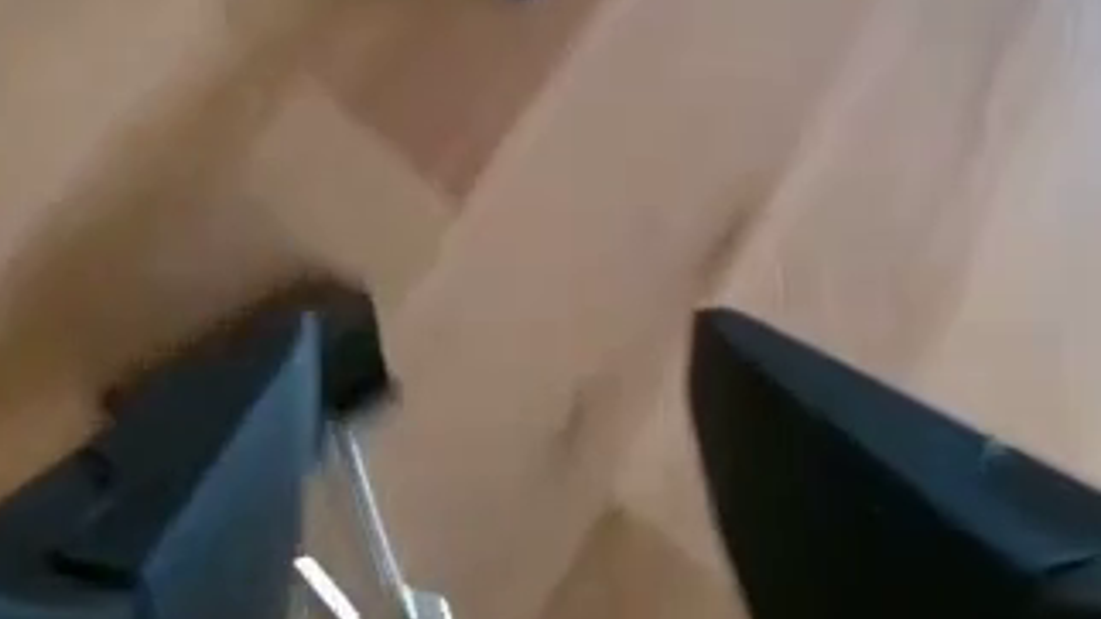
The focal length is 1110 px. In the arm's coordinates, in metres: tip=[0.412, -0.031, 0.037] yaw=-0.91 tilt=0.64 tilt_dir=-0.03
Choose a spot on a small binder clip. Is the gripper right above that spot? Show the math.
Small binder clip: at (347, 367)
Where the gripper would land: (351, 335)
Error right in the picture ~ -0.001 m
Error up in the picture ~ -0.004 m
Picture right, in the arm's axes = (cos(yaw), sin(yaw)) = (cos(-0.91), sin(-0.91)) = (0.614, -0.790)
Picture up, in the arm's axes = (-sin(yaw), cos(yaw)) = (0.790, 0.614)
Move = error right * picture right + error up * picture up = -0.001 * (0.614, -0.790) + (-0.004) * (0.790, 0.614) = (-0.004, -0.002) m
New position = tip + move = (0.412, -0.031) + (-0.004, -0.002) = (0.408, -0.033) m
Length of the move = sqrt((-0.004)**2 + (-0.002)**2) = 0.004 m
Lined up (within 0.02 m)? 0.004 < 0.02, so yes
